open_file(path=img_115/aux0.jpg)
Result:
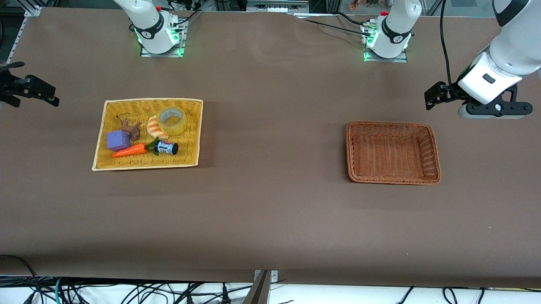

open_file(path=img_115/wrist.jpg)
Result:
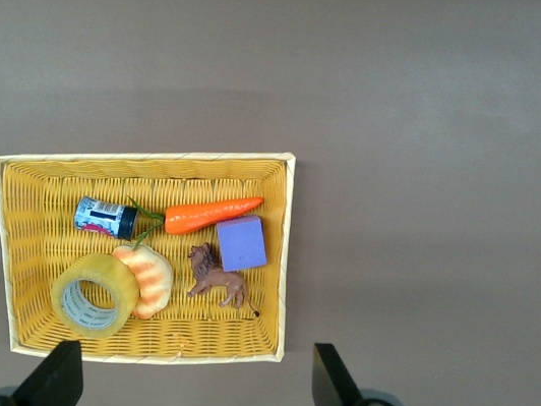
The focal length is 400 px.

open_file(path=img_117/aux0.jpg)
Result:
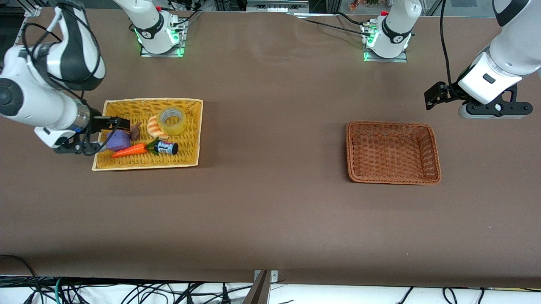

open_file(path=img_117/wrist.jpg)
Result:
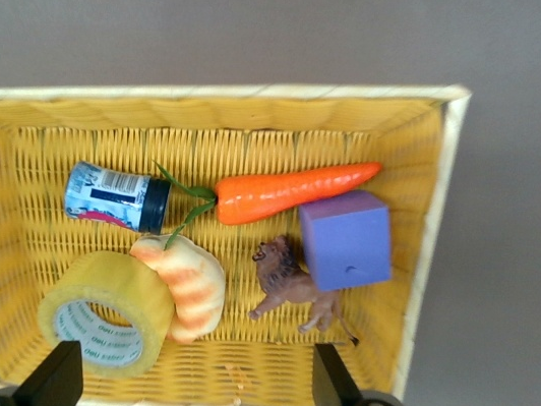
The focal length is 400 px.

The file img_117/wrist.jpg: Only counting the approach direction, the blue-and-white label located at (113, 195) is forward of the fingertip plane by 15.5 cm.
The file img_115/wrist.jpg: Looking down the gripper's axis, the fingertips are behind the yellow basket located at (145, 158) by 35.3 cm.
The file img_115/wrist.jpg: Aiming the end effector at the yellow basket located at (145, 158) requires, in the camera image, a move up.
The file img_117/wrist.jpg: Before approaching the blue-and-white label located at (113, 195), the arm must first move 7.8 cm left and 5.3 cm up.
